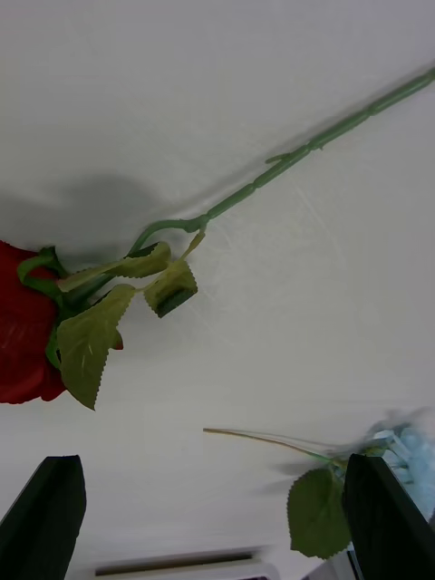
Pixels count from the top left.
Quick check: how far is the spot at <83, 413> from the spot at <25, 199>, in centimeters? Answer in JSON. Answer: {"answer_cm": 20.2}
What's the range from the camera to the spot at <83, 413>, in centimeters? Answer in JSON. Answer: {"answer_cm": 31.2}
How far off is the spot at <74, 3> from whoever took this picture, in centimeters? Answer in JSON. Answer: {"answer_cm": 13.8}
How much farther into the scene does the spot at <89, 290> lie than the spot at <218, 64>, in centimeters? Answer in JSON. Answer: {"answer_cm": 3.9}
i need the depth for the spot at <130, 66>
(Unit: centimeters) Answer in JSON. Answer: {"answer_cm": 15.4}
